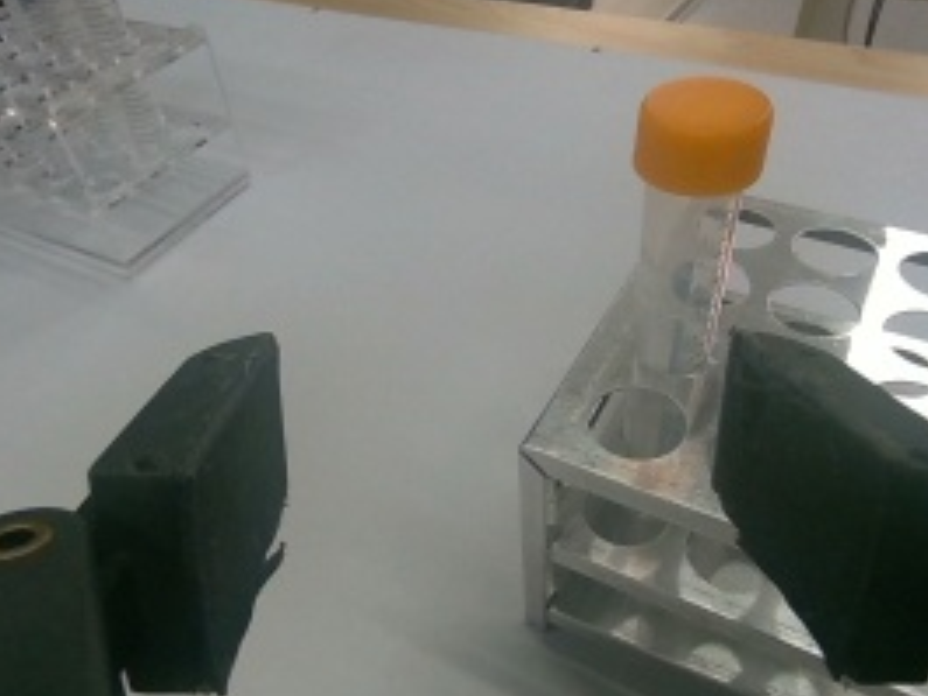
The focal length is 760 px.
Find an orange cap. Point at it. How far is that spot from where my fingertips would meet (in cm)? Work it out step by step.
Where the fingertips would meet: pixel (507, 439), depth ≈ 11.2 cm
Orange cap: pixel (702, 113), depth ≈ 11.9 cm
Ahead = object depth - fingertip depth = 11.9 - 11.2 = 0.7 cm
Right of the fingertips ≈ 3.1 cm
Down from the fingertips ≈ -5.1 cm
Distance = sqrt(ahead^2 + right^2 + down^2) = sqrt(0.7^2 + 3.1^2 + (-5.1)^2) = 6.0 cm
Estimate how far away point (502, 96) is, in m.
0.401
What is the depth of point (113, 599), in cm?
6.9
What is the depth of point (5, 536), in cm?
6.9
